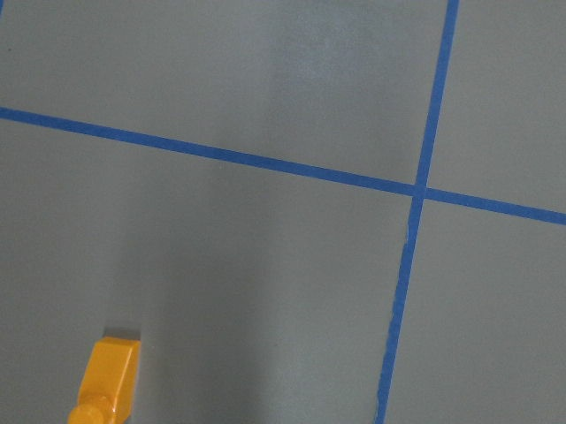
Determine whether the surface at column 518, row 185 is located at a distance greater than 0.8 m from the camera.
Nope
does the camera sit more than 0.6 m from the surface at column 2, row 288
Nope
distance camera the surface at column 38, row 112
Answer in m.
0.359
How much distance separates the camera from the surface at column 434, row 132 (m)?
0.357
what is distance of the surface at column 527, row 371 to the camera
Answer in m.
0.348
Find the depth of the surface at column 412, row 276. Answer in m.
0.352
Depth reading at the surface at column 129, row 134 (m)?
0.357
